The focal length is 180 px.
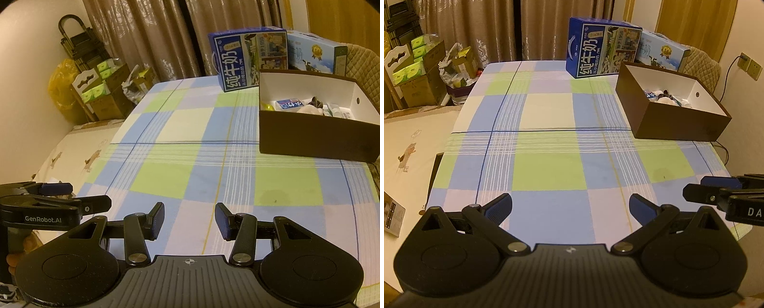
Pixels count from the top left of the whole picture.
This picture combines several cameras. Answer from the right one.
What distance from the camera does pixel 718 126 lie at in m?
0.43

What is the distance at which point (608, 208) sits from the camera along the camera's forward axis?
32.7cm

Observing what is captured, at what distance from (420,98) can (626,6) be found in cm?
146.7

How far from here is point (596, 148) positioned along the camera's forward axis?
429mm

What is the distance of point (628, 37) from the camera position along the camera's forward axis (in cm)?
57.4

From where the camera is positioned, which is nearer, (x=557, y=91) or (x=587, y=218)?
(x=587, y=218)

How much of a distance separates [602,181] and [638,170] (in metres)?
0.09

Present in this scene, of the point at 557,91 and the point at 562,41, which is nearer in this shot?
the point at 557,91

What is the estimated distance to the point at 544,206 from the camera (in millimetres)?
319

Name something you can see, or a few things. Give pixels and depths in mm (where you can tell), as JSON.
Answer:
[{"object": "blue milk case", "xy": [599, 60], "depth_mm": 615}, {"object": "cream bed cover", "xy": [410, 147]}, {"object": "quilted chair", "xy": [704, 68], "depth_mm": 731}, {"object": "wall socket", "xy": [750, 65]}, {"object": "brown box", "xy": [672, 123], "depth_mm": 426}, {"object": "checked tablecloth", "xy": [551, 167], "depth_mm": 382}]

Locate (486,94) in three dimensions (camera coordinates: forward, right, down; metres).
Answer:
(0.532, -0.286, -0.196)

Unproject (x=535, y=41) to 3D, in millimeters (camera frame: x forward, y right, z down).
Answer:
(1363, -339, -989)

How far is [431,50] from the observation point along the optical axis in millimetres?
748

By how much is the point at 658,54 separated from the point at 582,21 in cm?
35.2

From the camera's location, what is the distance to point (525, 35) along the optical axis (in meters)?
1.28

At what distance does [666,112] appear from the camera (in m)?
0.40

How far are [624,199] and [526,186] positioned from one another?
0.19 meters
